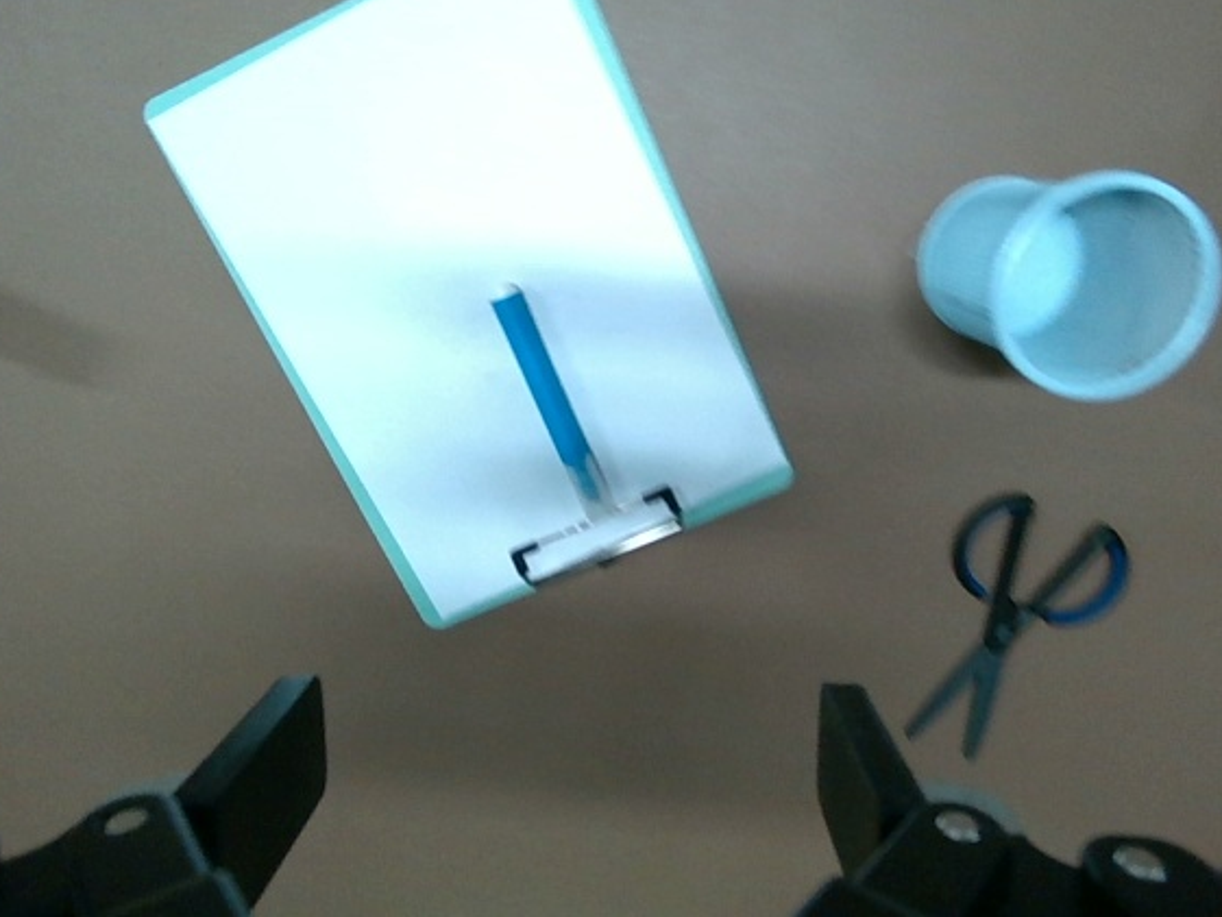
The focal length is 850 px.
Prompt: To drag the clipboard located at (369, 262) toward the centre of the photo, which way should it be pulled, left or right?
Response: right

Prompt: The clipboard located at (369, 262) would end up on which side, left or right, if the picture were turned through 360°?
Response: left

